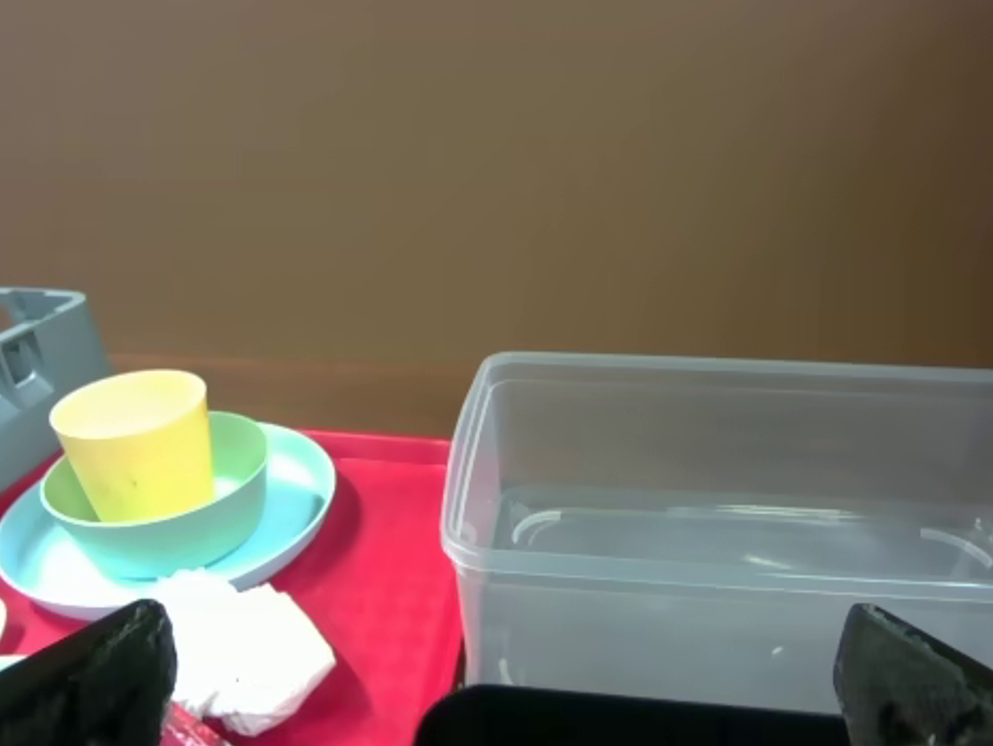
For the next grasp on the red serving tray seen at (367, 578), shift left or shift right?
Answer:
left
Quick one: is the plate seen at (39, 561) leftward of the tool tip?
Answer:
yep
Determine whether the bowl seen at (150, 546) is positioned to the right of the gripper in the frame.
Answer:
nope
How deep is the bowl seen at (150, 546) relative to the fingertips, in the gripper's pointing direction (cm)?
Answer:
20.4 cm
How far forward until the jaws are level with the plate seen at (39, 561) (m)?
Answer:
0.220 m
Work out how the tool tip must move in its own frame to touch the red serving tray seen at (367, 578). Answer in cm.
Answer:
left by 7.6 cm, down by 18.2 cm and forward by 22.5 cm
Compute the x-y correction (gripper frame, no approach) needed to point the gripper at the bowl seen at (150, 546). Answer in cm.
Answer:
left by 17.8 cm and down by 14.6 cm
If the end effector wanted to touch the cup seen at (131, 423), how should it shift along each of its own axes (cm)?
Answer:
left by 19.5 cm, down by 9.6 cm and forward by 24.1 cm
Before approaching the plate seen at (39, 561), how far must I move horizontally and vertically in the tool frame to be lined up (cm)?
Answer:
left by 25.1 cm and down by 16.9 cm
